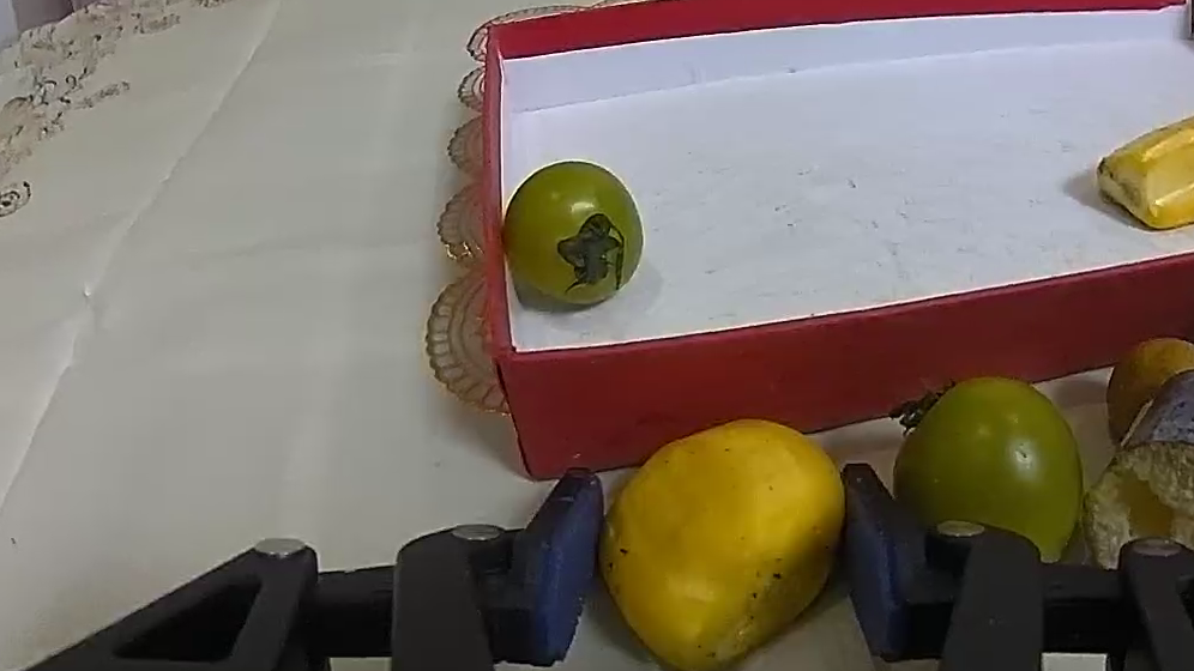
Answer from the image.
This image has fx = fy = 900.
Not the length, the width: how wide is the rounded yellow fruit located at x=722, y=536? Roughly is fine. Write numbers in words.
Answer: Four centimetres
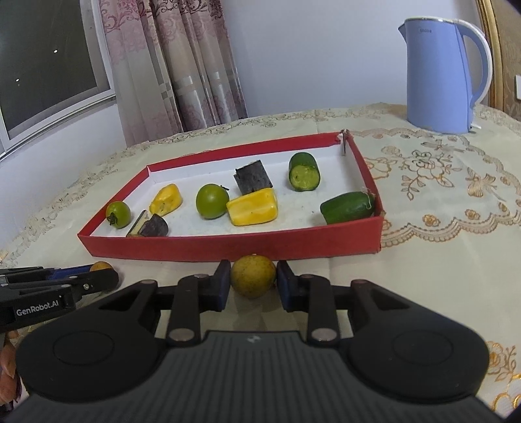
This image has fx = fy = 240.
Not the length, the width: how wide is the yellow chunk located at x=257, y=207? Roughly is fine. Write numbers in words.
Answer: Three centimetres
